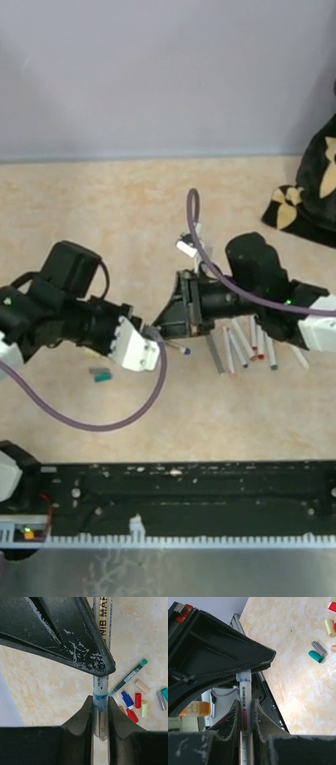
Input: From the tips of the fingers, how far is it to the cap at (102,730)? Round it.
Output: Roughly 0.04 m.
